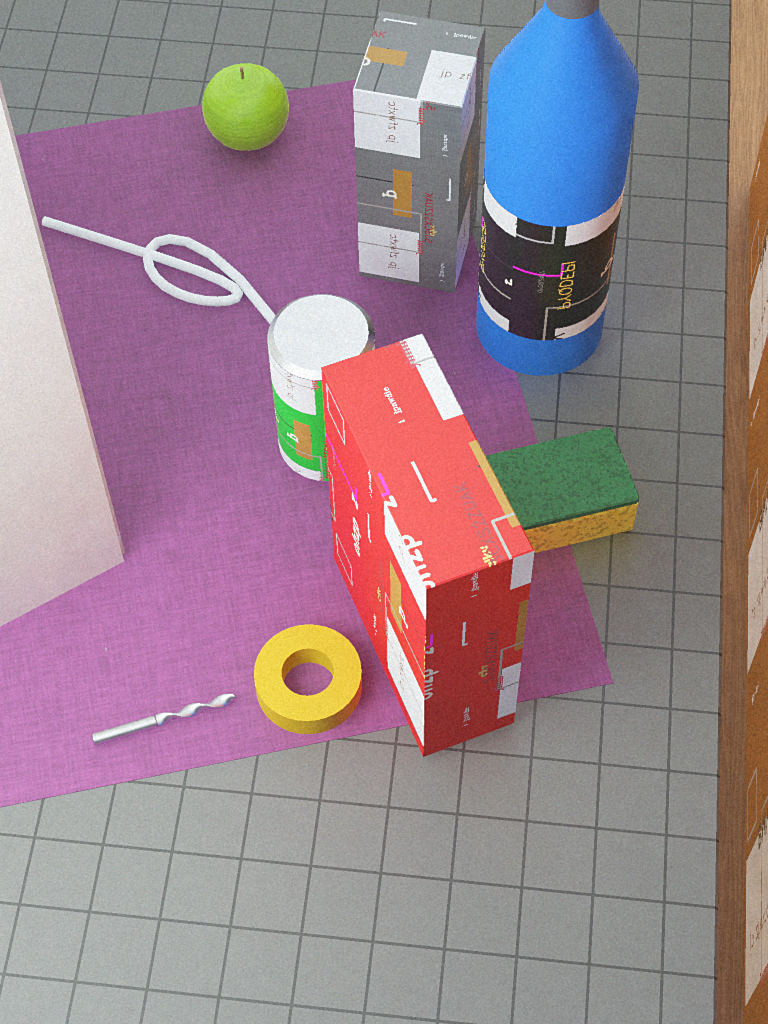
**In this picture, how far from the camera is the box at 426,543? In centimetres, please.**
92.2cm

**Quick one: depth of point 300,729? In centimetres, please.**
109.0cm

**I want to know how far the can at 298,375 is from the camera. In centimetres, please.**
109.0cm

**Tell which is farther away: point 577,498 or point 439,425.**
point 577,498

